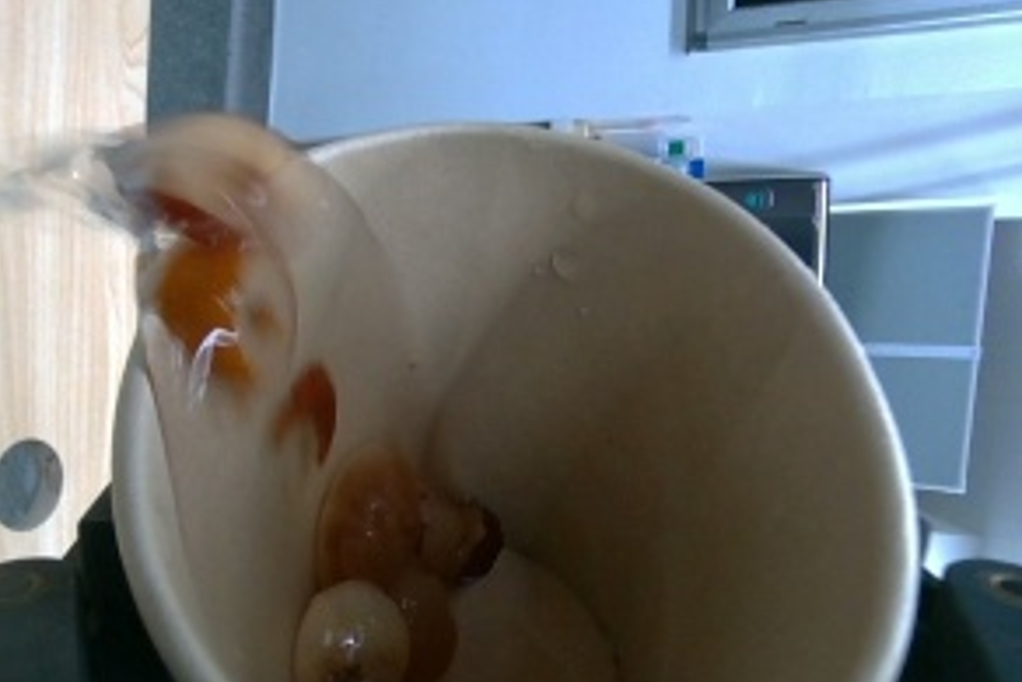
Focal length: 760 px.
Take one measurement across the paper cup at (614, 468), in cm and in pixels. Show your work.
Actual size ≈ 7.5 cm
Edges: (117, 468), (904, 468)
Size in the image = 904 − 117 = 787 px
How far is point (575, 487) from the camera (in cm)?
14.3
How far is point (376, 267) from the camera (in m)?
0.110
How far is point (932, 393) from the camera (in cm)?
176.7
